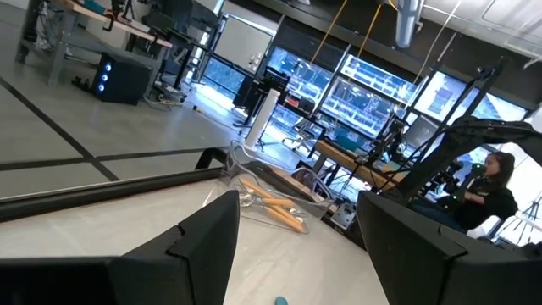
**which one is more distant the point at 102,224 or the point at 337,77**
point at 337,77

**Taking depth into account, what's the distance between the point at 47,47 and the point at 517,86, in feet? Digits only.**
18.6

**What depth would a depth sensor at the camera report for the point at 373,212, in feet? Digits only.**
0.3

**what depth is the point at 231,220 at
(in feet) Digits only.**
0.3

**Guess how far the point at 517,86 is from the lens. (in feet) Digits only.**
11.9

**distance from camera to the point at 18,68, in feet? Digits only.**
8.8

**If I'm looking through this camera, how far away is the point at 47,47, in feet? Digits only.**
9.2

